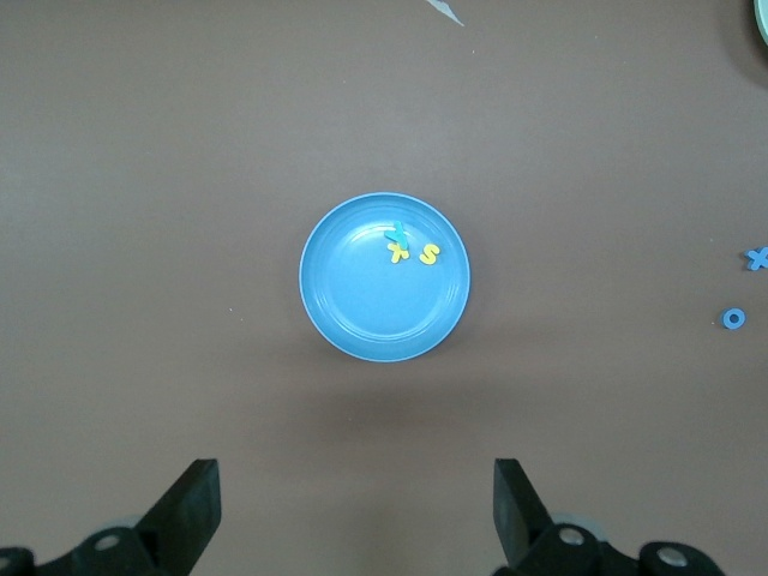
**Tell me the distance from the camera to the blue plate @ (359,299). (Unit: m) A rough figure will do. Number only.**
0.56

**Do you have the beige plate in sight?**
No

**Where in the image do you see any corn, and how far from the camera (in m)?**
No corn in view

